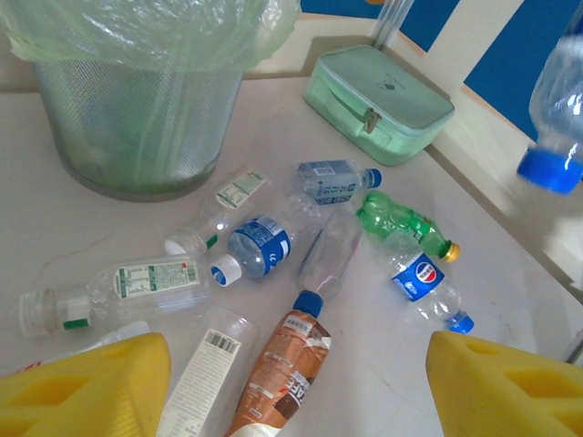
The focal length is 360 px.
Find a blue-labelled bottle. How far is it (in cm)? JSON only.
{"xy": [260, 247], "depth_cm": 39.6}
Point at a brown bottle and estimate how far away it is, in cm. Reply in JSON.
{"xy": [282, 373], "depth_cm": 32.1}
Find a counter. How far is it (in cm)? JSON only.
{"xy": [73, 228], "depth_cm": 40.6}
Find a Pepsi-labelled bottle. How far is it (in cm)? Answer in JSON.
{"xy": [424, 282], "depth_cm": 45.6}
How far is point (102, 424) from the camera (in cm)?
6.4
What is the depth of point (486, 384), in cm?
6.6
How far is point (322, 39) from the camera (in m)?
0.786
